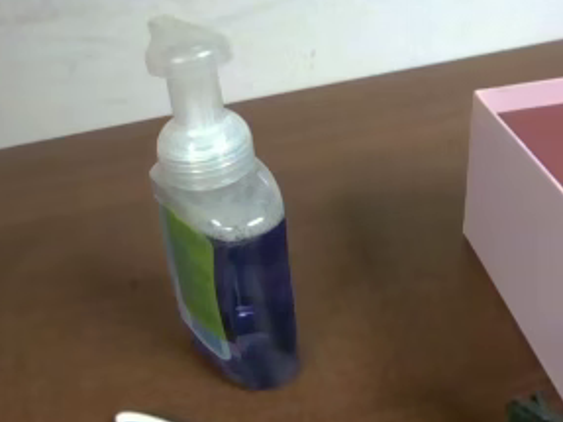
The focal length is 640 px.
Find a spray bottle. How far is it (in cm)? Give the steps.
Position in the image: (222, 212)
Edges: (162, 213), (278, 190)
Apparent size = √((278 - 162)² + (213 - 190)²) = 118 px
Physical size ≈ 5.0 cm
Depth = focal length · physical size / apparent size = 640 · 5.0 / 118 = 27.1 cm
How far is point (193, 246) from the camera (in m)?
0.277
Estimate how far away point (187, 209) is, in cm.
26.7
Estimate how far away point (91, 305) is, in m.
0.401
